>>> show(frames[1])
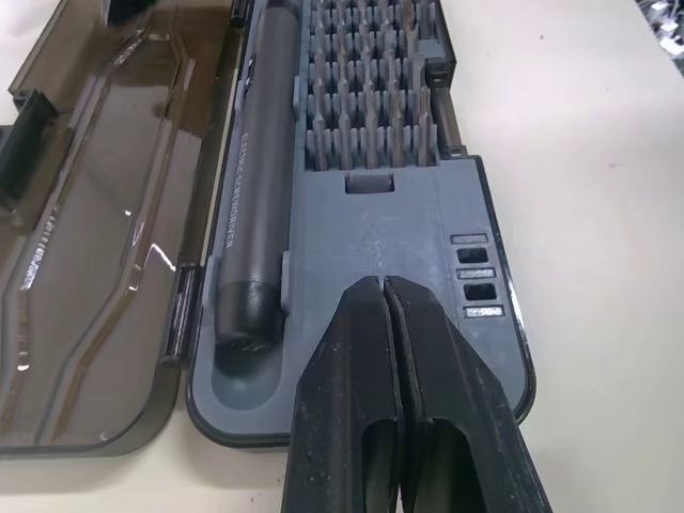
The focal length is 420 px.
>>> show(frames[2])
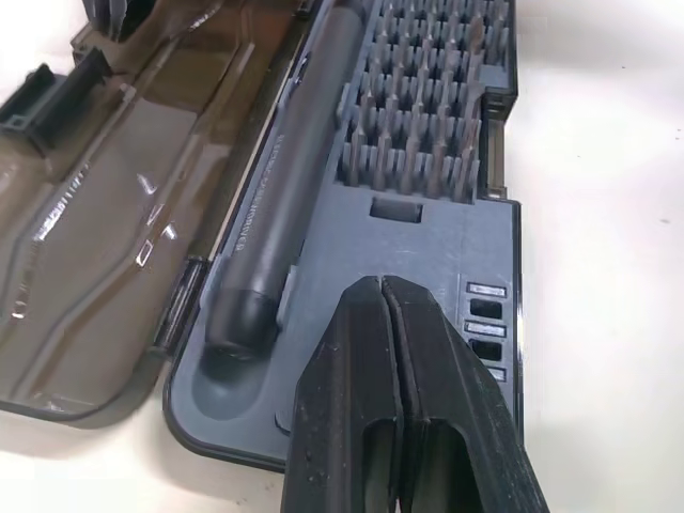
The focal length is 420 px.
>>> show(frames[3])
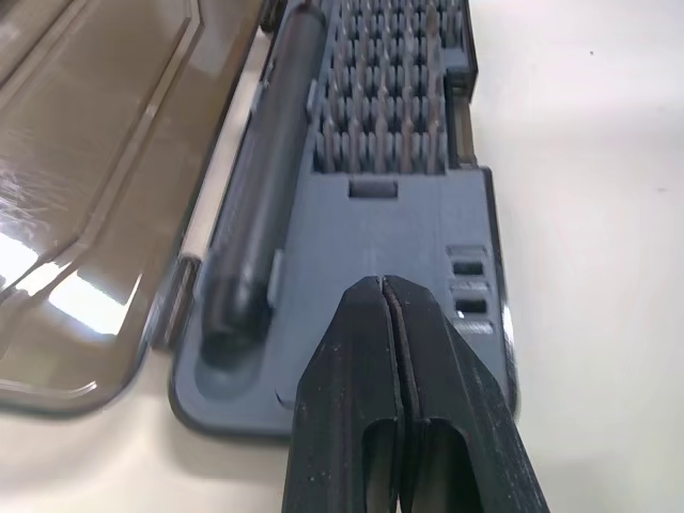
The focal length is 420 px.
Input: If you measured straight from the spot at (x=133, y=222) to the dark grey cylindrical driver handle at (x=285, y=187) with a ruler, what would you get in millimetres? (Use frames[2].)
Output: about 56 mm
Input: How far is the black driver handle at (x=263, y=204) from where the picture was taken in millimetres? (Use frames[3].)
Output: about 117 mm
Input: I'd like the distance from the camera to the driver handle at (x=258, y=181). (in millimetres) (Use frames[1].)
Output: about 117 mm
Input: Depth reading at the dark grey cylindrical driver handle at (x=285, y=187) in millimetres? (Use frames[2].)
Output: about 115 mm
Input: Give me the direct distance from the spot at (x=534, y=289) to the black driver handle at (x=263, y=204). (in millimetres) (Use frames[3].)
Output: about 78 mm
